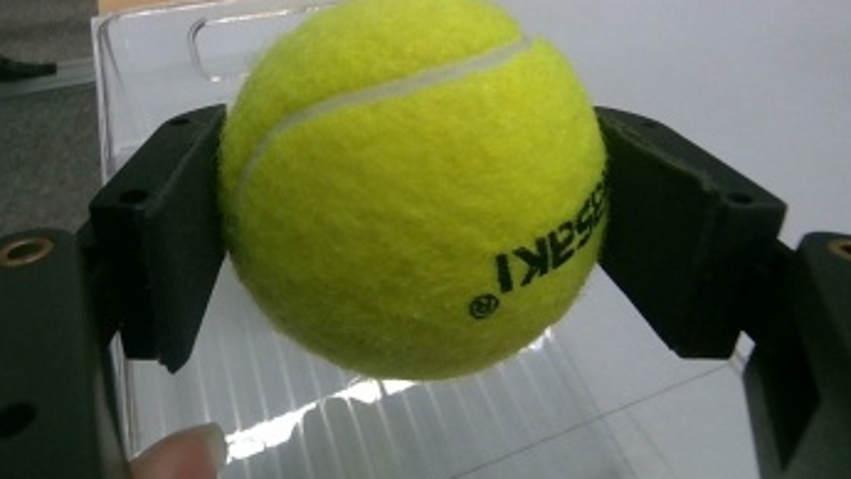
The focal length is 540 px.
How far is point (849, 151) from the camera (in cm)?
31.3
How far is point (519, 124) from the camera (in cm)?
8.0
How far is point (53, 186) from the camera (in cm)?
105.2
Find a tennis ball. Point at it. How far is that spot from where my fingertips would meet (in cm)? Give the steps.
Where the fingertips would meet: at (395, 166), depth: about 10.8 cm
Tennis ball: at (413, 149), depth: about 7.7 cm
Forward = object depth - fingertip depth = 7.7 - 10.8 = -3.1 cm
Right of the fingertips: about 0.1 cm
Down from the fingertips: about -0.1 cm
Distance = sqrt(forward^2 + right^2 + down^2) = sqrt((-3.1)^2 + 0.1^2 + (-0.1)^2) = 3.1 cm
